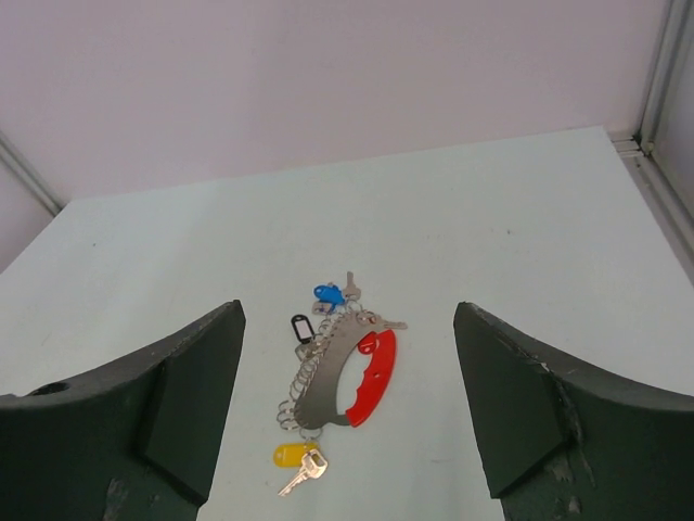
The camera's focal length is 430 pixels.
Does the spot at (536, 53) sit beyond the 1 m mark from the camera? Answer: No
Tell me by how much the spot at (62, 228) is farther from the camera than the spot at (151, 329). Answer: 0.28 m
Could you estimate how far the spot at (3, 153) is from the camera? Answer: 0.87 m
does the spot at (521, 137) sit closer to the lens than the spot at (229, 474) does Answer: No
